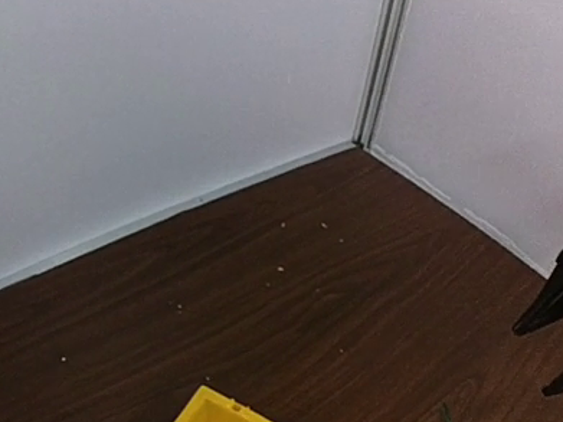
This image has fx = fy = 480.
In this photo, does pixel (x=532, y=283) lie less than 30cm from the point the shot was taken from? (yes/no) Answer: No.
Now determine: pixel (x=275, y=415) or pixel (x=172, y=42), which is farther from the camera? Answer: pixel (x=172, y=42)
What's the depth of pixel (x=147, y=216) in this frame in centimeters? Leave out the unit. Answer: 67.1
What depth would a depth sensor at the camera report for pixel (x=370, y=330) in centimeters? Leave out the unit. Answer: 53.9
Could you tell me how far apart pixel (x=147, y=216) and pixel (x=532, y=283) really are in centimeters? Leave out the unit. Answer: 56.7
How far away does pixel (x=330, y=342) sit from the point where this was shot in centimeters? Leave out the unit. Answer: 52.0
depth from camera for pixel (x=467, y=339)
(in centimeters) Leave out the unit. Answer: 54.7
